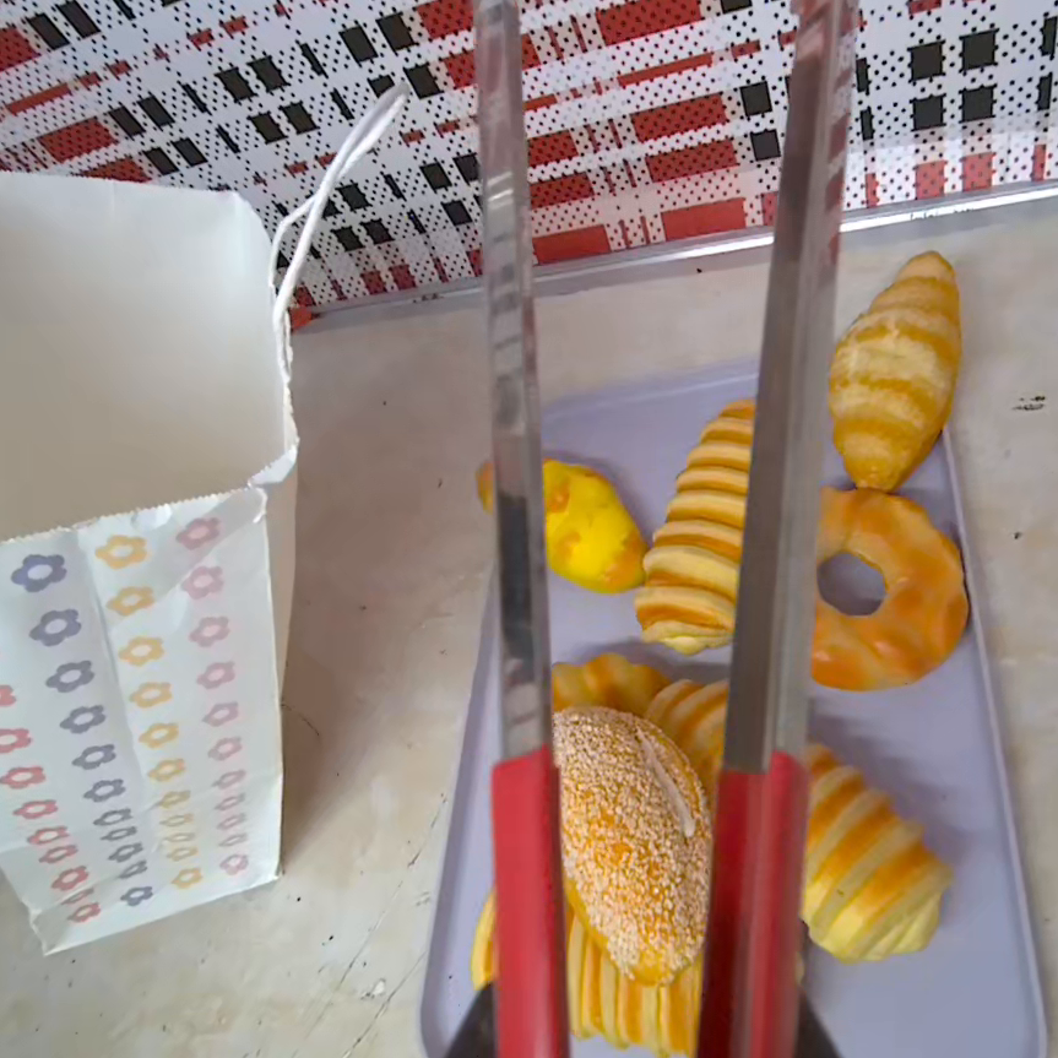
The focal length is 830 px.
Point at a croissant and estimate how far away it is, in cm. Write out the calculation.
Position in the image: (894, 361)
Endpoints: (868, 487), (919, 256)
Apparent size = sqrt((919 - 868)^2 + (487 - 256)^2) = 237 px
Actual size: about 13.1 cm
Depth = focal length * actual size / apparent size = 830 * 13.1 / 237 = 45.9 cm
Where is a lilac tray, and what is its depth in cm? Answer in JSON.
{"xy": [934, 1020], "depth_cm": 32.3}
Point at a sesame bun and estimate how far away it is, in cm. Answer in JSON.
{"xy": [633, 790], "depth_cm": 31.6}
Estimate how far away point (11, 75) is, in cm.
61.9
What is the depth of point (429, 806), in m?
0.448
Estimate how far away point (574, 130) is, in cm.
59.9
